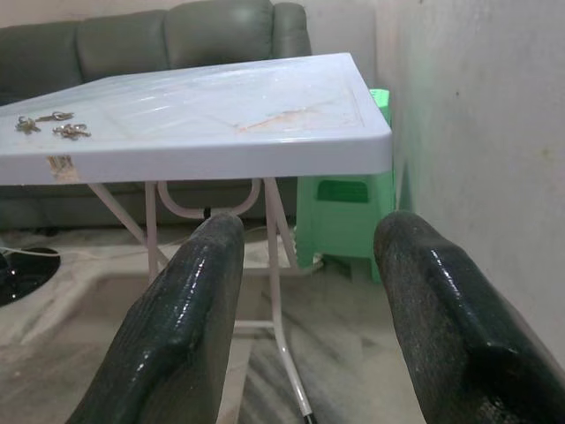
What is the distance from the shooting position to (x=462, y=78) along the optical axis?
2.319 feet

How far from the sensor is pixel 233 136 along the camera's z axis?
1.295 ft

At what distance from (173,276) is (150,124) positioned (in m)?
0.439

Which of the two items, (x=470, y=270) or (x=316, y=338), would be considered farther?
(x=316, y=338)

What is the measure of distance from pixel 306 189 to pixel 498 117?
589 mm

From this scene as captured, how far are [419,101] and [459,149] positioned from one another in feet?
1.030

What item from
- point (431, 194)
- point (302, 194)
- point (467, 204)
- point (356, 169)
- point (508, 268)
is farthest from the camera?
point (302, 194)

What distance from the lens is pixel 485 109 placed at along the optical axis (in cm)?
61.2

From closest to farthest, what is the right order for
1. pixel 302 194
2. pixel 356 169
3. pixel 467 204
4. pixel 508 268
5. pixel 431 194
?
pixel 356 169, pixel 508 268, pixel 467 204, pixel 431 194, pixel 302 194

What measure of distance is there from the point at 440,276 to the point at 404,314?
0.058 ft

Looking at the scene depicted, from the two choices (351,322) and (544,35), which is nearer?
(544,35)

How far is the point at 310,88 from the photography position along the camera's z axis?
1.920 feet

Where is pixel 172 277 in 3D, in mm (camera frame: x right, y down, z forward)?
(-21, 13, 67)

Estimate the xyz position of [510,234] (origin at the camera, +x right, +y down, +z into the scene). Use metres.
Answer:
(0.348, 0.039, 0.542)

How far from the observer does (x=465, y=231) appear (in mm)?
721

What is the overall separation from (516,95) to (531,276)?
25.5 centimetres

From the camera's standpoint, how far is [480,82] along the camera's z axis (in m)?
0.623

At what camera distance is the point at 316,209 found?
110.1 centimetres

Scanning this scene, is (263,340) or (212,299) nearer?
(212,299)

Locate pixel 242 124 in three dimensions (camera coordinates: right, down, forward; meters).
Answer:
(-0.049, -0.103, 0.436)

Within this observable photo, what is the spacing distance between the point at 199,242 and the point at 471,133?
28.21 inches

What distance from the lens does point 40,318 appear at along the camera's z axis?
3.915 feet

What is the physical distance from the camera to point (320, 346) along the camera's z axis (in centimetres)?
98.2
